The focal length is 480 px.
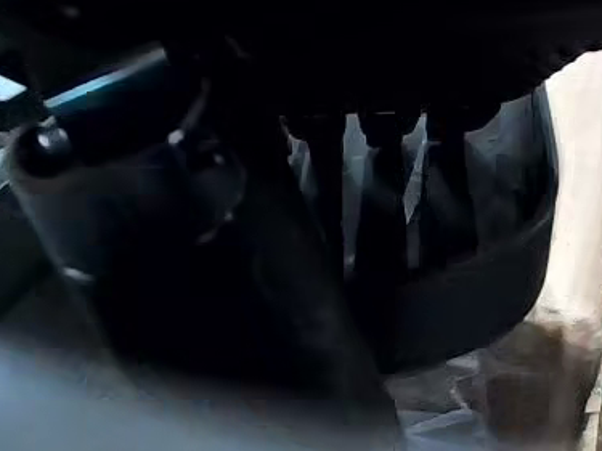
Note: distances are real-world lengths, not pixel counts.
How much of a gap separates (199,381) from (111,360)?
0.012 meters

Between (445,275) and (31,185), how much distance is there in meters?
0.077

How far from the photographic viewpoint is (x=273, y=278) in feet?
0.211

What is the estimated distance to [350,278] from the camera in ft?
0.328

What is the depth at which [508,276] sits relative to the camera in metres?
0.108

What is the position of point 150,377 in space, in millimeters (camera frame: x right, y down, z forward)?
(-20, 20, 65)

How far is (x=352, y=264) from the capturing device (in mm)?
101

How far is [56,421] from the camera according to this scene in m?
0.128

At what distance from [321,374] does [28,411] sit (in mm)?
100

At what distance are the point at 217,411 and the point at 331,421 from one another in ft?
0.071

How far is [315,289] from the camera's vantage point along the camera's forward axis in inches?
2.85

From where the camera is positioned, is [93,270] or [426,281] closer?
[93,270]

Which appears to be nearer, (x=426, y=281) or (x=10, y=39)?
(x=10, y=39)

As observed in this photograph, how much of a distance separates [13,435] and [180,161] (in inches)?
4.44

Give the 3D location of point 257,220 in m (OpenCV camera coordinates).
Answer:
(-0.005, -0.001, 0.061)

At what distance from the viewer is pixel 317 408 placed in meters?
0.077

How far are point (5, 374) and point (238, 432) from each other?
14.1cm

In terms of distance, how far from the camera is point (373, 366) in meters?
0.090

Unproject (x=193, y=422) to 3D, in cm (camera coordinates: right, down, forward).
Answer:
(-1.6, 2.9, 7.0)

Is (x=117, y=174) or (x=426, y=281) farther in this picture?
(x=426, y=281)

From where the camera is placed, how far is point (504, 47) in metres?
0.067
